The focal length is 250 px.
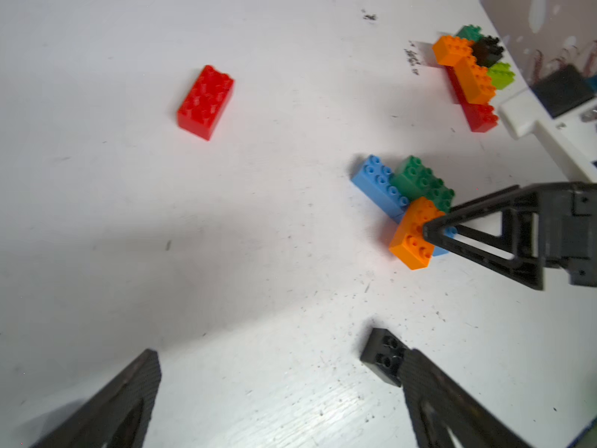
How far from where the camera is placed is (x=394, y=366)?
8.78 inches

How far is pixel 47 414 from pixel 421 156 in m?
0.422

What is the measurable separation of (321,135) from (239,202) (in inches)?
4.99

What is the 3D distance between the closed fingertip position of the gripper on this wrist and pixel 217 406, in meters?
0.126

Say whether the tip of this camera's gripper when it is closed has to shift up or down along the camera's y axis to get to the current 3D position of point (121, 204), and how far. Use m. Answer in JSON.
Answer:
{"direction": "up", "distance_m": 0.064}

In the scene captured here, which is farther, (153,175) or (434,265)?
(434,265)

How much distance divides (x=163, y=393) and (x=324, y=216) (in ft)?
0.628

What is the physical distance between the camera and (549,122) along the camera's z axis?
204 millimetres

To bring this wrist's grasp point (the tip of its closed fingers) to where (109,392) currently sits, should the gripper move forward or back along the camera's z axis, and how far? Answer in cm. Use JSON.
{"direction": "back", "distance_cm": 2.7}

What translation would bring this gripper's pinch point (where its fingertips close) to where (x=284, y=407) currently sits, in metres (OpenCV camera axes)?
(-0.005, 0.085, 0.103)

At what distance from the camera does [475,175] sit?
1.231ft

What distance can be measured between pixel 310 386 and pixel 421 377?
149mm

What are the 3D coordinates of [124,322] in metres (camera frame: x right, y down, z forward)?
(-0.127, 0.067, 0.174)

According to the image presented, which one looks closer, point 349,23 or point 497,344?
point 497,344

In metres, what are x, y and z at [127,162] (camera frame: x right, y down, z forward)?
(-0.148, -0.049, 0.204)

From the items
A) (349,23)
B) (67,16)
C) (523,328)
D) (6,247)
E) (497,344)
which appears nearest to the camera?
(6,247)

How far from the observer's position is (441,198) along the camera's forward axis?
0.903ft

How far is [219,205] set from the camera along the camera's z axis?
0.733ft

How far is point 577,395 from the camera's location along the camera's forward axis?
0.321 m

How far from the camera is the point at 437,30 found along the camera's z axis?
0.459 m

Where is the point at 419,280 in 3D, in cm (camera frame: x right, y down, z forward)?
(12.9, 5.7, 28.4)

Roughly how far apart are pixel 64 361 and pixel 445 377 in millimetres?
217

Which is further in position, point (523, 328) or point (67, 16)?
point (523, 328)

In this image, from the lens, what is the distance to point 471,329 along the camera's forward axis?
0.953 ft

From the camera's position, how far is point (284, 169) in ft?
0.853

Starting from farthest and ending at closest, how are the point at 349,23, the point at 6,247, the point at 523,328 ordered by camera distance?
the point at 349,23 → the point at 523,328 → the point at 6,247

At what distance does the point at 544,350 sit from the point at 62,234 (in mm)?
506
